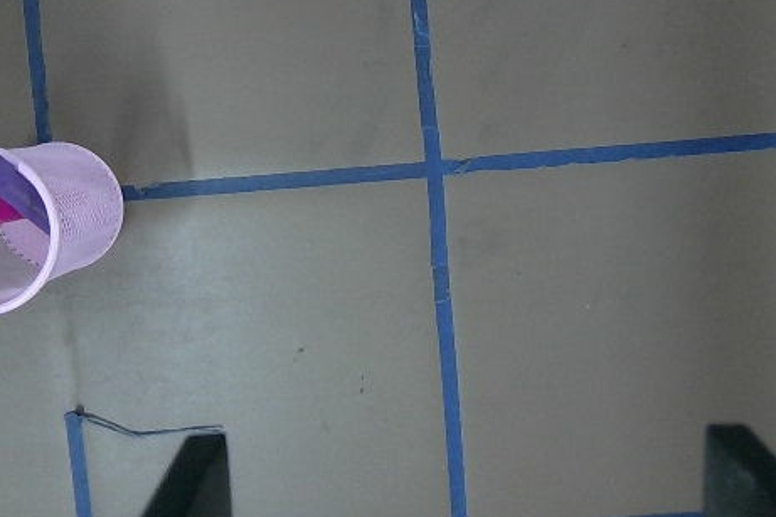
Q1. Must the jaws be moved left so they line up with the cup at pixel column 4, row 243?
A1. Yes.

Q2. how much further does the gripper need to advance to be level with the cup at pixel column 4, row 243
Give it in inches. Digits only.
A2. 13.2

